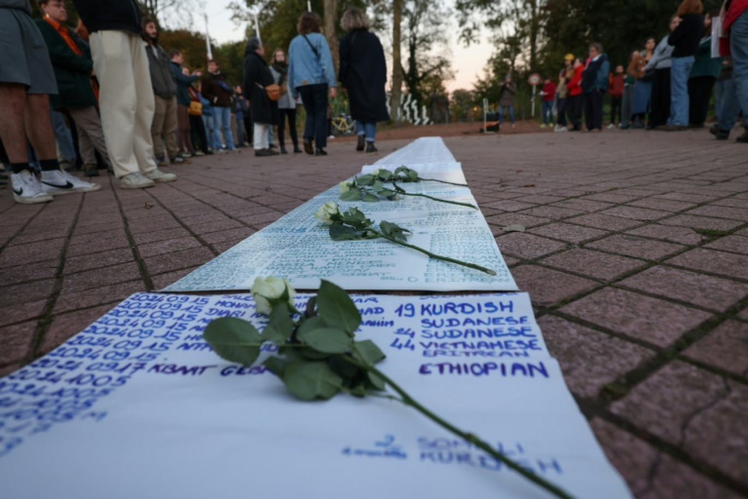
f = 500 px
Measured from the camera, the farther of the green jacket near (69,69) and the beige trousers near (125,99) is the green jacket.
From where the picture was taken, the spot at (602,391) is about 4.2ft away.
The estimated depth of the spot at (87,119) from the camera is 15.0ft.
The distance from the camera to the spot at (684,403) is 4.1ft.
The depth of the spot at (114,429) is 4.1ft.
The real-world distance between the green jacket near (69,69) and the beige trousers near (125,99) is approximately 4.4ft.
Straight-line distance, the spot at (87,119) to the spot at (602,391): 15.9ft.
